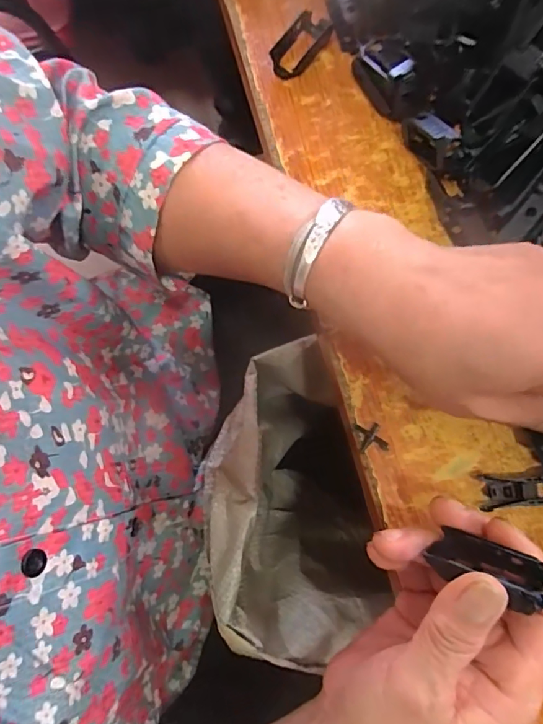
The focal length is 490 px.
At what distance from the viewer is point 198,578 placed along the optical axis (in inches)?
15.74

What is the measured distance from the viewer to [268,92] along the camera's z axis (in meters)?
0.347

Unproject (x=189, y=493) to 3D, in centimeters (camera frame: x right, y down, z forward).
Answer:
(-6.4, 10.6, 37.7)

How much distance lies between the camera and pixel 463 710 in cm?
19.1

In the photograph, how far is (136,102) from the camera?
268mm

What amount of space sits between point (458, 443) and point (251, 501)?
15.9 cm

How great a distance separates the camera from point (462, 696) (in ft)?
0.639

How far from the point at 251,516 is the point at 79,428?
156mm

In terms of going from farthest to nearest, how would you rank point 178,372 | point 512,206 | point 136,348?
point 178,372
point 136,348
point 512,206

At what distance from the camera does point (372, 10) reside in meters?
0.336

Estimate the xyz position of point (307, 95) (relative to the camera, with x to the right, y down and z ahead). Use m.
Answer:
(0.023, -0.174, 0.347)

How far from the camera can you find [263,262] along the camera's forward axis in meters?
0.239

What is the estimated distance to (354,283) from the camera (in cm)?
22.0

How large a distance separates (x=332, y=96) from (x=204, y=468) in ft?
0.968

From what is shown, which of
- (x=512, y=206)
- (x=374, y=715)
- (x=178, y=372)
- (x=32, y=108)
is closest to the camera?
(x=374, y=715)

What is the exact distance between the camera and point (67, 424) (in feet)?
0.813

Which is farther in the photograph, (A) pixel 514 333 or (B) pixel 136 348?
(B) pixel 136 348

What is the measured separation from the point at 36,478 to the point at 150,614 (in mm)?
163

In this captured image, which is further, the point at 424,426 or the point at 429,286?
the point at 424,426

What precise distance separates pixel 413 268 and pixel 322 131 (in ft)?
0.545

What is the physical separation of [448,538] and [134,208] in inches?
8.90

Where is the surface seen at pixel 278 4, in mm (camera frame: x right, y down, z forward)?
(4, -241, 363)
